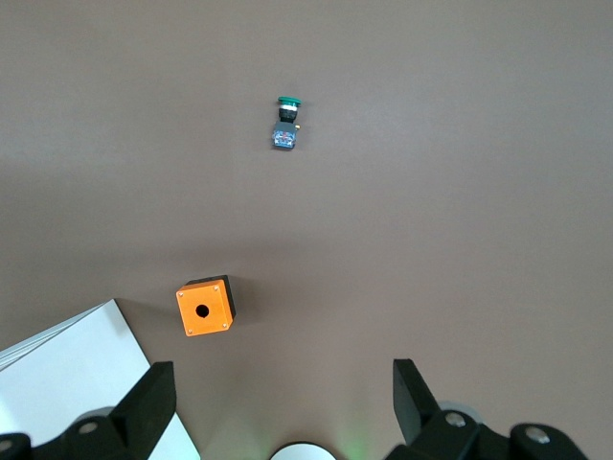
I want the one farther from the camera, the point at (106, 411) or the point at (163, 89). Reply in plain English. The point at (163, 89) is the farther one.
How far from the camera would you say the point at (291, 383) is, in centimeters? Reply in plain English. 69 cm.
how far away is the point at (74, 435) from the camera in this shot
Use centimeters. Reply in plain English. Its depth is about 10 cm.
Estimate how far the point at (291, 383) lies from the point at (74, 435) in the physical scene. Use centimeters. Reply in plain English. I'd say 63 cm.
